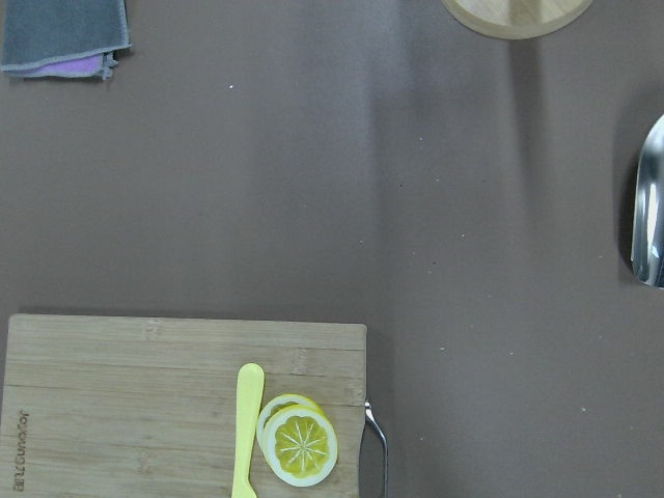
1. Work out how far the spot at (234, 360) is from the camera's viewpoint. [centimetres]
40.6 centimetres
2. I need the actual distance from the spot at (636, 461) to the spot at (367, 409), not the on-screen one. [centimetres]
21.2 centimetres
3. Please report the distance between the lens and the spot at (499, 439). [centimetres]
38.7 centimetres
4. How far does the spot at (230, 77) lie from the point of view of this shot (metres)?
0.449 metres
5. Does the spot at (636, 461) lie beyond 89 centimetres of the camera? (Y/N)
N
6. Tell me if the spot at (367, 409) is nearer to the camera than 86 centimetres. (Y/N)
Y
